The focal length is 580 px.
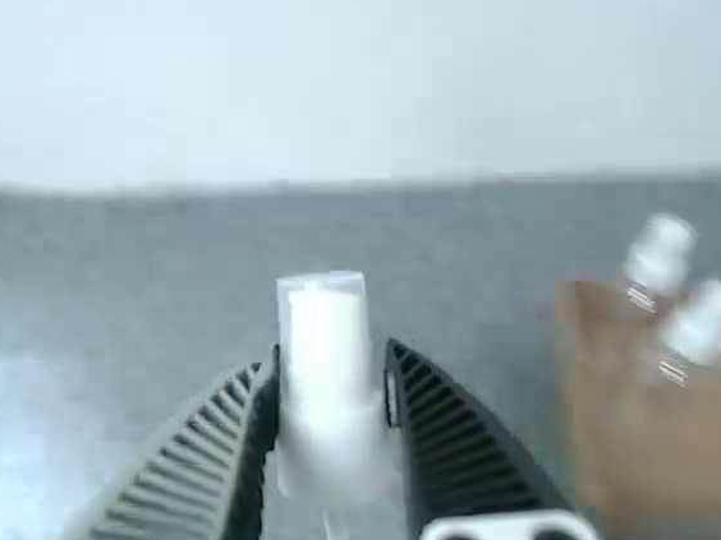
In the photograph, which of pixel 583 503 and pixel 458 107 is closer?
pixel 583 503

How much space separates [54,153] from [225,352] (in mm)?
302

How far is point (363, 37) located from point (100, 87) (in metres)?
0.24

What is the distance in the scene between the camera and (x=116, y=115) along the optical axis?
21.03 inches

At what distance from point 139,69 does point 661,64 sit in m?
0.42

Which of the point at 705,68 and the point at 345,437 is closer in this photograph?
the point at 345,437

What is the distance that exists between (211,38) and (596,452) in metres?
0.41

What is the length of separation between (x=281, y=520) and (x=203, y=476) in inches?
11.81

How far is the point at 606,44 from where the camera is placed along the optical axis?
17.40 inches

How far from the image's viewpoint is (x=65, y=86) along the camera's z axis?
51.6cm

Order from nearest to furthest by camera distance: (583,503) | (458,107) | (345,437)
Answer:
(345,437) < (583,503) < (458,107)

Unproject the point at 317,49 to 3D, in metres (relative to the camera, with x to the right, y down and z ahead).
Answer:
(-0.034, -0.173, 0.458)

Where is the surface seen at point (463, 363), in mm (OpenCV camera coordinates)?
(75, 68, 421)

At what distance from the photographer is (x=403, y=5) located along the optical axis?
426 mm

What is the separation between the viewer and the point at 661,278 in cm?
36.2

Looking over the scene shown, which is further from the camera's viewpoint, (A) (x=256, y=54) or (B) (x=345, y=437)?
(A) (x=256, y=54)

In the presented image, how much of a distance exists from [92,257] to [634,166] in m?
0.49

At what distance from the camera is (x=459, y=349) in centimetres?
43.0

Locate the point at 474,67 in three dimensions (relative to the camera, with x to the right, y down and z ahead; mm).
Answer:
(90, -160, 462)

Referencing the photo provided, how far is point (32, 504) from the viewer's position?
37.2 centimetres

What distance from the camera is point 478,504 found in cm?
8.3

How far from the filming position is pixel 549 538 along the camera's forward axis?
0.243 feet

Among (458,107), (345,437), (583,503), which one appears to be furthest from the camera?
(458,107)
